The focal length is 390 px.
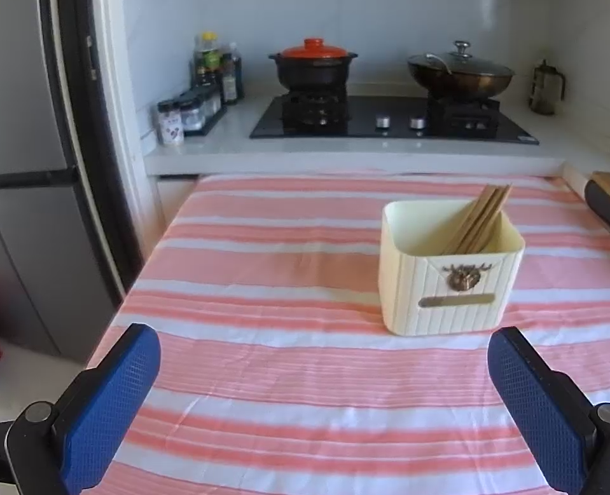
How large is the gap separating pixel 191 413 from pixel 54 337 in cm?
120.0

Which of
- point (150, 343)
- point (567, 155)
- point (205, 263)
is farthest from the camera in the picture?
point (567, 155)

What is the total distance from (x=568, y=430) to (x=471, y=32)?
56.26 inches

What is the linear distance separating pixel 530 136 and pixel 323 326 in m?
0.81

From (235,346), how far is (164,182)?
59.3cm

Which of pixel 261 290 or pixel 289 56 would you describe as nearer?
pixel 261 290

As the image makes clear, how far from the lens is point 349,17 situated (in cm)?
115.6

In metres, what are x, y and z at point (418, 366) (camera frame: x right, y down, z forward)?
(0.130, 0.141, 0.431)

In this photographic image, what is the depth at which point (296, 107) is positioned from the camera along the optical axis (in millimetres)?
1031

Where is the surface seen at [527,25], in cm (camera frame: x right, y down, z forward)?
(80.1, -79.0, 108.1)

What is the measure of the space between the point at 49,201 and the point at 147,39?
49.9cm

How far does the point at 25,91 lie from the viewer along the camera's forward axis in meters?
0.73

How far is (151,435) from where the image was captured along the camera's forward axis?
363mm

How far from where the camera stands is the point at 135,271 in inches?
38.91

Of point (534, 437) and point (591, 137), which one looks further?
point (591, 137)

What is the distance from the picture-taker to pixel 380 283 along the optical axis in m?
0.53

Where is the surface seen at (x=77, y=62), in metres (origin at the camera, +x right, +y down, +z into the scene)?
(-0.497, -0.385, 0.674)

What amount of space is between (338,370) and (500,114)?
102.7 cm

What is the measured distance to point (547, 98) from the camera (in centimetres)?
111.5

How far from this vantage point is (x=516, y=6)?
105.2 cm

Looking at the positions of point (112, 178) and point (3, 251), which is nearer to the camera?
point (112, 178)

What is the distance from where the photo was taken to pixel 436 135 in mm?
925

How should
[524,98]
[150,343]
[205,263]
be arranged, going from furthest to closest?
[524,98], [205,263], [150,343]
